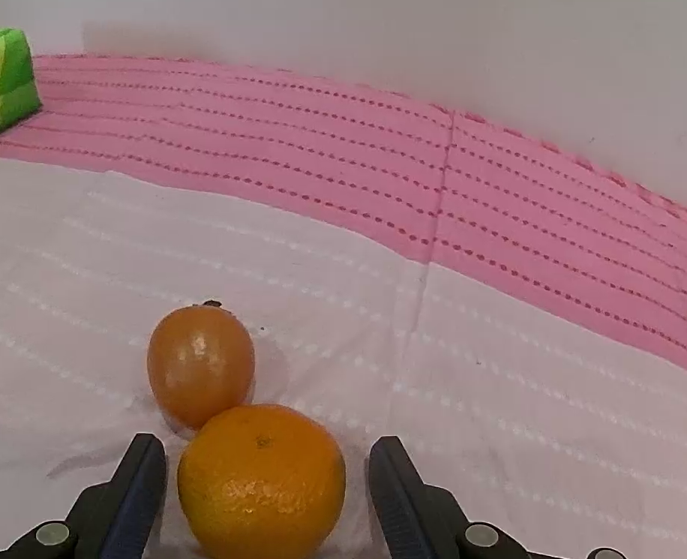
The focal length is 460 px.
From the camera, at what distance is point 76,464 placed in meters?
0.11

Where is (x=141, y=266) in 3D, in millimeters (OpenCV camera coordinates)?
(-75, -6, 160)

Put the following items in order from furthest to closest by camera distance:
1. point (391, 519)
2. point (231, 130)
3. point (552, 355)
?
point (231, 130) → point (552, 355) → point (391, 519)

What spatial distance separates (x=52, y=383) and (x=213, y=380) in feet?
0.20

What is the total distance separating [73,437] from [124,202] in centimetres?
10.9

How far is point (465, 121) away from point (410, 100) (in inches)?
1.41

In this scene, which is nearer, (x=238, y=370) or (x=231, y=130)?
(x=238, y=370)

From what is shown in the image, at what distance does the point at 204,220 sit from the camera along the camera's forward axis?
0.18m

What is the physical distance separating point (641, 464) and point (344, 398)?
11.4 centimetres

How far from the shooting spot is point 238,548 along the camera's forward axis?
84 mm

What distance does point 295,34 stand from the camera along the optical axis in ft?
0.90

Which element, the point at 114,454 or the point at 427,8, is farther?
the point at 427,8

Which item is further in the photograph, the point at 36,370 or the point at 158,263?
the point at 158,263

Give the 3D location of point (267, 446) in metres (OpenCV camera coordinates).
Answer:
(-0.016, 0.036, 0.093)

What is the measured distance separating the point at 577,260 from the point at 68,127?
28.2 centimetres

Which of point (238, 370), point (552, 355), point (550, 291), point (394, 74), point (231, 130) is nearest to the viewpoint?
point (238, 370)

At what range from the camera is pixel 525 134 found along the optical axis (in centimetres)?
26.8

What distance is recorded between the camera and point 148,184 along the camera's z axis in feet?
0.64

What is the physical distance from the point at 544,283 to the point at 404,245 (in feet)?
0.21

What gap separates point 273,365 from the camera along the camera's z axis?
0.14 m

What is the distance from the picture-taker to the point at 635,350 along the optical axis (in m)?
0.17

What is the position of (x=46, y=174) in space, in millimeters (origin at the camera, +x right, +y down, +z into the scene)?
(-147, -58, 196)

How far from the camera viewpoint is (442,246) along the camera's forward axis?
0.19 metres
